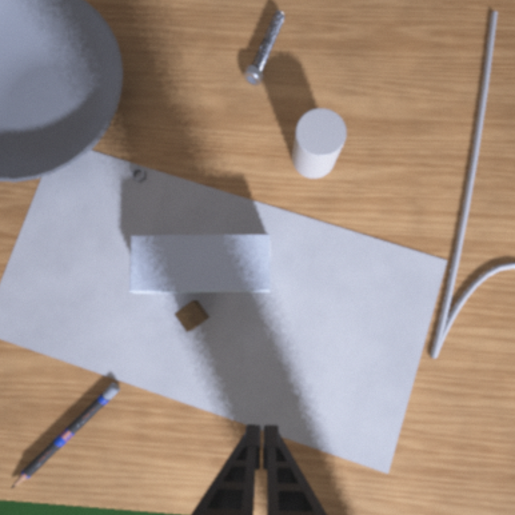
How far should the hand move laterally to line up with the cylinder?
A: right 4.5 centimetres B: left 4.5 centimetres
A: right 4.5 centimetres
How far should the hand move laterally to line up with the nut?
A: right 12.7 centimetres B: left 12.7 centimetres
B: left 12.7 centimetres
How far should the hand move laterally to line up with the cube seen at column 191, row 315?
A: right 6.6 centimetres B: left 6.6 centimetres
B: left 6.6 centimetres
How far should the hand move laterally to line up with the surface at column 27, row 115?
A: right 24.1 centimetres B: left 24.1 centimetres
B: left 24.1 centimetres
How far should the hand move laterally to line up with the block seen at column 200, row 263?
A: left 5.4 centimetres B: right 5.4 centimetres
A: left 5.4 centimetres
